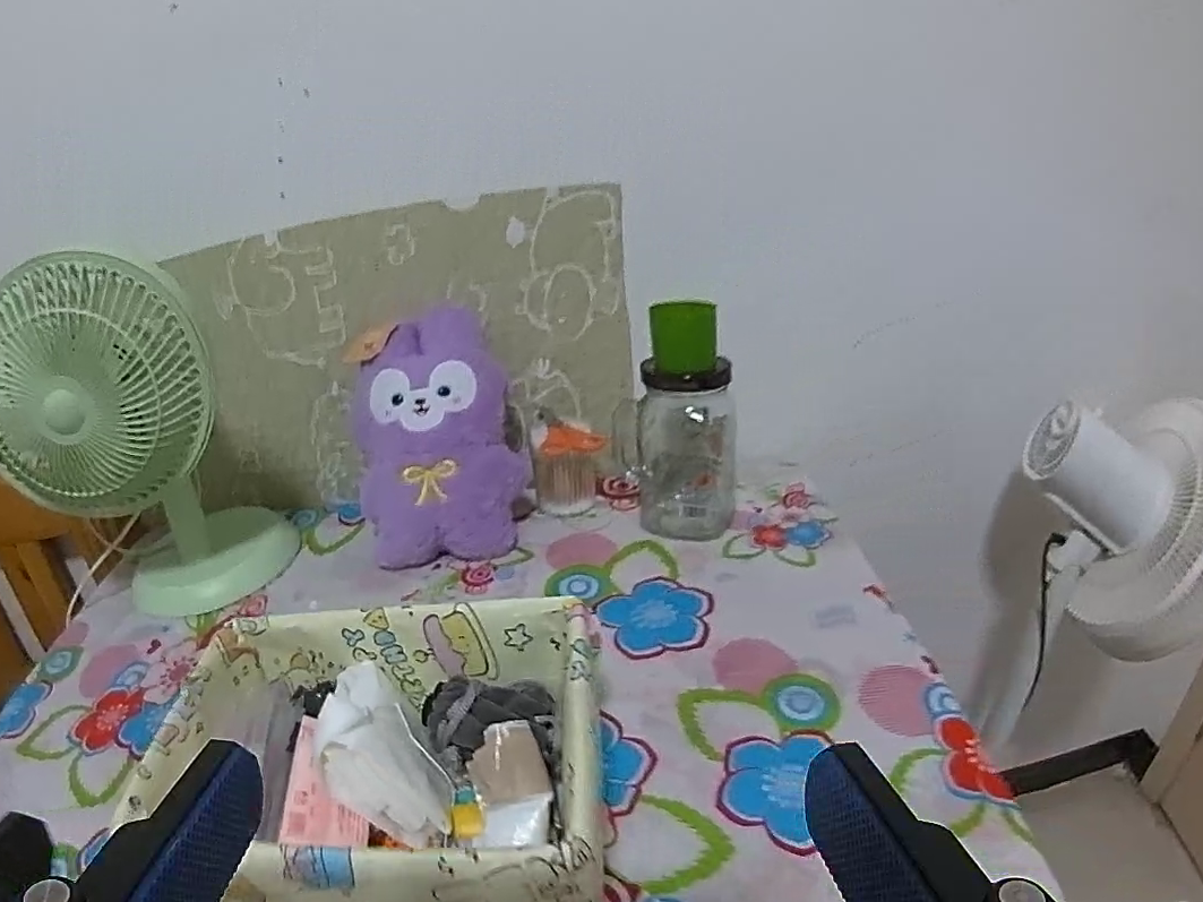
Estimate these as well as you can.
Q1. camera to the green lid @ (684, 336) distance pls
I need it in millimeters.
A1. About 487mm.

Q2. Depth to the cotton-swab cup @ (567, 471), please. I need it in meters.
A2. 0.596m, roughly.

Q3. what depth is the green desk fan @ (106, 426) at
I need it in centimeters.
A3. 42.1cm, roughly.

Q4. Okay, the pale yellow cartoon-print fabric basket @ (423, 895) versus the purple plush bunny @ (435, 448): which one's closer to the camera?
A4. The pale yellow cartoon-print fabric basket is nearer.

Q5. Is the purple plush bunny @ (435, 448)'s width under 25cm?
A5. yep

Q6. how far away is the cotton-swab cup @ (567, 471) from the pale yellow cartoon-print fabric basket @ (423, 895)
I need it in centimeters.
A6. Straight line: 42.5cm.

